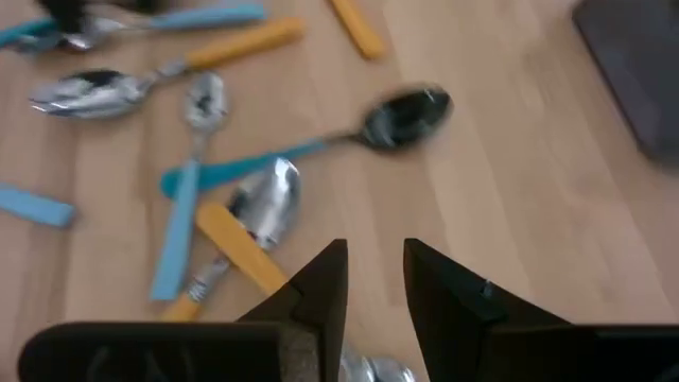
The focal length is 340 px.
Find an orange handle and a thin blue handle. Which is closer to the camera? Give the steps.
Orange handle: at (279, 32), depth ≈ 26.7 cm
Thin blue handle: at (173, 261), depth ≈ 19.8 cm
Comparison: 19.8 < 26.7
Closer to the camera: thin blue handle
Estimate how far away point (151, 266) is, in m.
0.205
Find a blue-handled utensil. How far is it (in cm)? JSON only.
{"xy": [406, 117], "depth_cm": 23.1}
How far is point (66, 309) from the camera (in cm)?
19.3
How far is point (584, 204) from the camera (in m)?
0.246
